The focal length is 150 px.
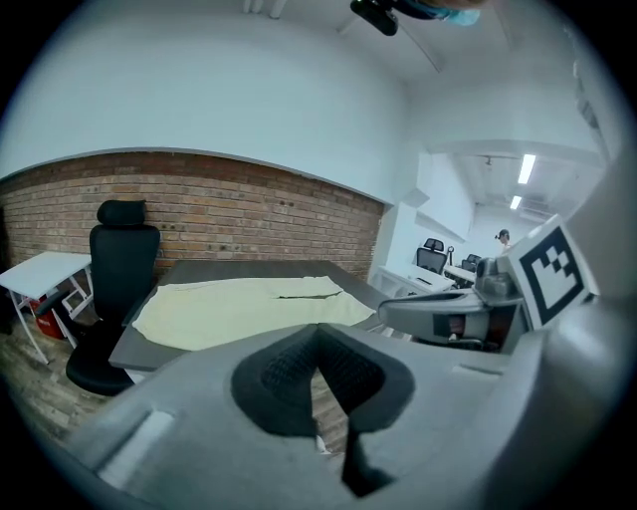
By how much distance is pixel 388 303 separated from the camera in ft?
0.478

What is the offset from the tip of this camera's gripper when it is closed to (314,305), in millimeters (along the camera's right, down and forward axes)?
(-26, 195, 539)

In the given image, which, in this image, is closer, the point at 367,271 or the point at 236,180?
the point at 236,180

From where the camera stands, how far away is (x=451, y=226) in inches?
102.48

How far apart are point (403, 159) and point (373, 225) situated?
80.1 cm

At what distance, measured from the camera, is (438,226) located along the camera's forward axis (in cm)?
236.3

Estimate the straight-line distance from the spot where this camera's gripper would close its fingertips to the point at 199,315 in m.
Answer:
0.551

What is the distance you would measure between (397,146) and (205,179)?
1795mm

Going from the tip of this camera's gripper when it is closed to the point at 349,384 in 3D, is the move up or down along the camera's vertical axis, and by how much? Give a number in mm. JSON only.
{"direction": "down", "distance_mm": 29}

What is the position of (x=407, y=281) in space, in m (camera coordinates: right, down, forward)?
(0.780, 0.275, 1.184)

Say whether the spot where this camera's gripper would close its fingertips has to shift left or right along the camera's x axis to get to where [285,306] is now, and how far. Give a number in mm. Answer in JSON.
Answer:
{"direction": "left", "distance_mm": 146}

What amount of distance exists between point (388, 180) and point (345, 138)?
62.8cm

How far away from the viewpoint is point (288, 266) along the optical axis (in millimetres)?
1060

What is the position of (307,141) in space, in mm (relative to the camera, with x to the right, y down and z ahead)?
(-74, -734, 893)

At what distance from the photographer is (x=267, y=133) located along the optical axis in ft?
2.494

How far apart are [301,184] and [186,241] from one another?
2.946 ft

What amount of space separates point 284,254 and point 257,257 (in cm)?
20.8

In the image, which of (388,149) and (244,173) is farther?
(388,149)

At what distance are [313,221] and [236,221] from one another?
58.5 centimetres

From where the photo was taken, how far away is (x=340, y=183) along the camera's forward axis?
1106 millimetres

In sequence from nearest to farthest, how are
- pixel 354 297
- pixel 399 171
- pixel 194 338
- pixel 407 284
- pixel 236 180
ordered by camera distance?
pixel 194 338 < pixel 354 297 < pixel 236 180 < pixel 407 284 < pixel 399 171

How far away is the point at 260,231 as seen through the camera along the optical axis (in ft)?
3.384

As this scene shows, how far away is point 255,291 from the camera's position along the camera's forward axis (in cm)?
66.1

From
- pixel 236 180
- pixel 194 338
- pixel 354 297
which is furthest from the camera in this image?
pixel 236 180

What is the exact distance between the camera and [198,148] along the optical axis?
0.603 m

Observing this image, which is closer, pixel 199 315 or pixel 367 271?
pixel 199 315

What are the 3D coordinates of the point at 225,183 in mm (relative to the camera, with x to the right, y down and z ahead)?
(-597, -427, 837)
